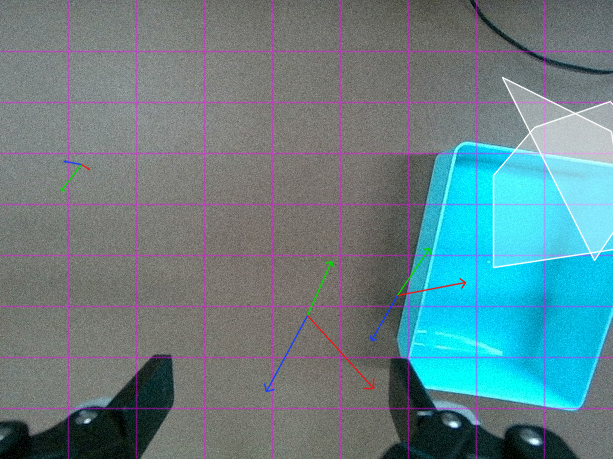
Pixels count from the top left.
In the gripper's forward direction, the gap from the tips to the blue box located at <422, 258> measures 33.4 cm.
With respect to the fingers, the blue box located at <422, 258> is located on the right.
